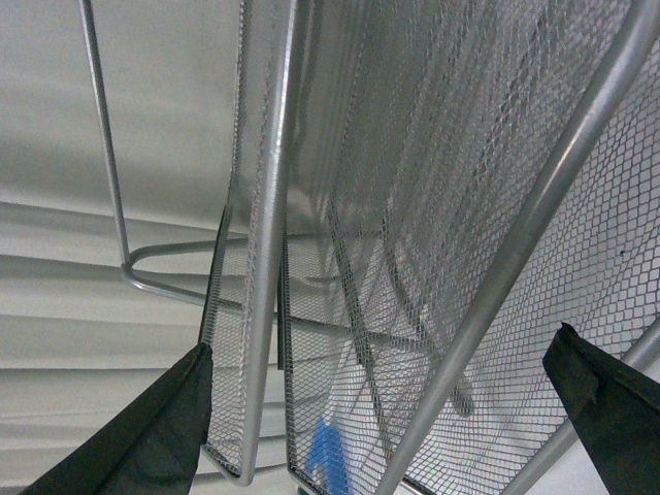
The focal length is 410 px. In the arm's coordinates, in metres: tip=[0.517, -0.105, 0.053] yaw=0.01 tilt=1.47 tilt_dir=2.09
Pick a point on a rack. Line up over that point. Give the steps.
Rack: at (266, 205)
Where the gripper would land: (478, 353)
Gap right in the image ≈ 0.003 m
Gap up in the image ≈ 0.035 m
Image right, in the arm's axes = (cos(yaw), sin(yaw)) = (cos(0.01), sin(0.01)) = (1.000, 0.010)
Image up, in the arm's axes = (-sin(yaw), cos(yaw)) = (-0.010, 1.000)
Move = gap right × image right + gap up × image up = 0.003 × (1.000, 0.010) + 0.035 × (-0.010, 1.000) = (0.003, 0.035) m
Target = tip + move = (0.517, -0.105) + (0.003, 0.035) = (0.520, -0.070) m
Distance to move = √(0.003² + 0.035²) = 0.035 m
Already lined up (within 0.02 m)? 0.035 ≥ 0.02, so no
